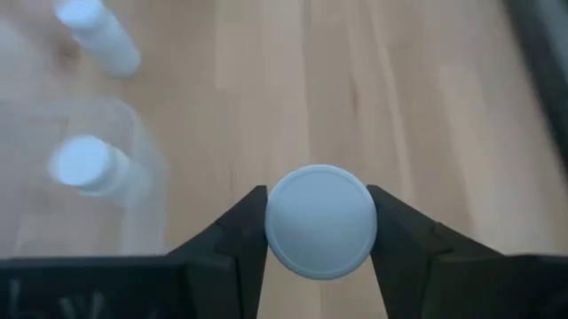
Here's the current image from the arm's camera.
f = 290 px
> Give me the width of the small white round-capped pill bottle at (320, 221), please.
~34 millimetres.
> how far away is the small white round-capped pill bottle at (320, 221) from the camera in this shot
~89 millimetres.
